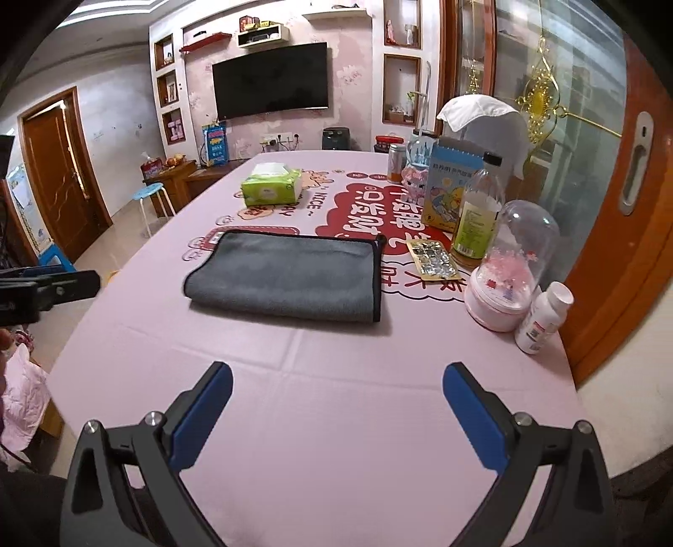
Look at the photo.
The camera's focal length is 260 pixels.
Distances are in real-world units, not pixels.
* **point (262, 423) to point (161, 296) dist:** 12 inches
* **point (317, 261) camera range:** 16 inches
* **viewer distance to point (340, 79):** 64 inches
